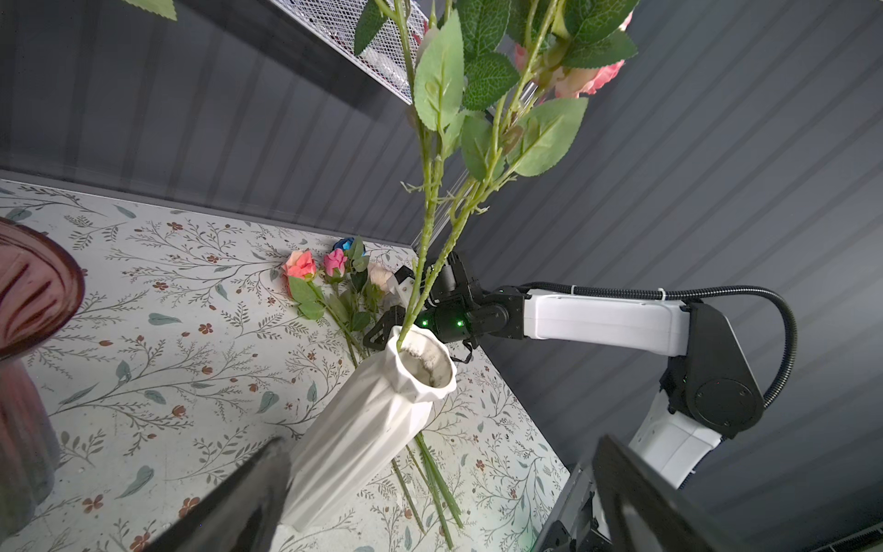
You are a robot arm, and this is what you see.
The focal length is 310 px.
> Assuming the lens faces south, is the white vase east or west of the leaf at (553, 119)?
east
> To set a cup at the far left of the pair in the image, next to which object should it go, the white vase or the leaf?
the white vase
